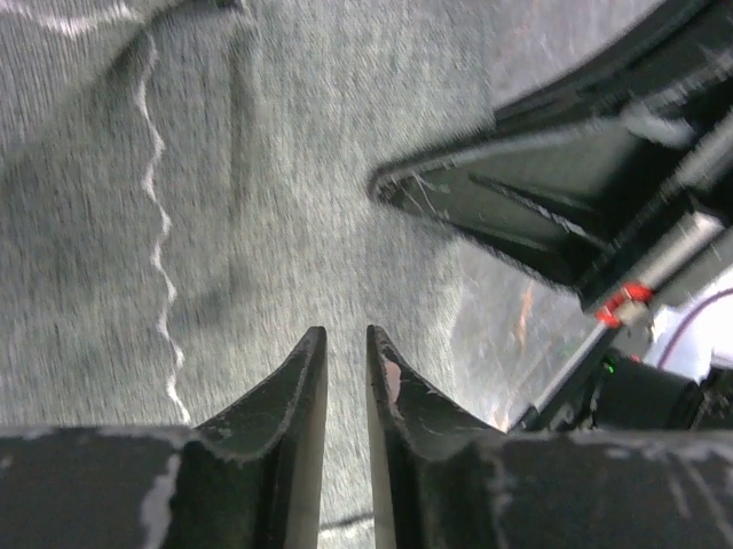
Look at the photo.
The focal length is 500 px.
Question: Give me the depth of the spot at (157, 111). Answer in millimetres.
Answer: Around 135 mm.

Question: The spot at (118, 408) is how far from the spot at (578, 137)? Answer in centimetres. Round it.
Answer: Straight line: 16 cm.

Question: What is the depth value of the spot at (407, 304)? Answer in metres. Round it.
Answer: 0.22 m from the camera.

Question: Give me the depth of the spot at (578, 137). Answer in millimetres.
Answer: The spot at (578, 137) sits about 143 mm away.

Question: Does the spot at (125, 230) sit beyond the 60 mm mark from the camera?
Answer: Yep

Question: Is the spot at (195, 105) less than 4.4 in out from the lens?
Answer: Nope

